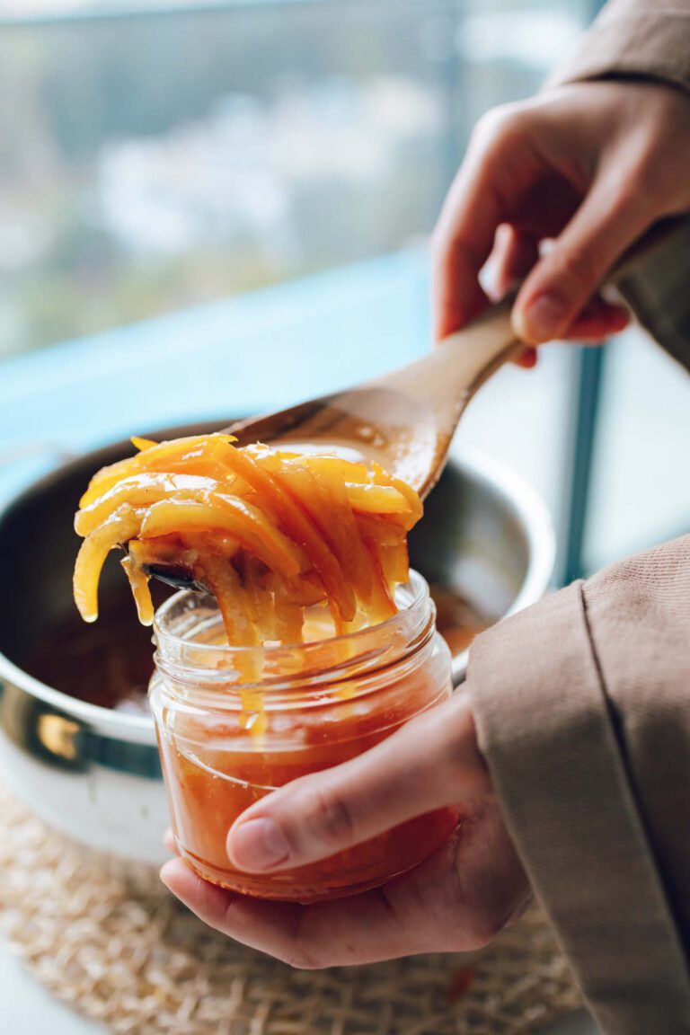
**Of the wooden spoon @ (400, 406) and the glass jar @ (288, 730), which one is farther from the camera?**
wooden spoon

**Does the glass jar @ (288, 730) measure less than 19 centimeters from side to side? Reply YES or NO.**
YES

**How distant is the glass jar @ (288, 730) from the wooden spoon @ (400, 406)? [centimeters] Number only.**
13.5

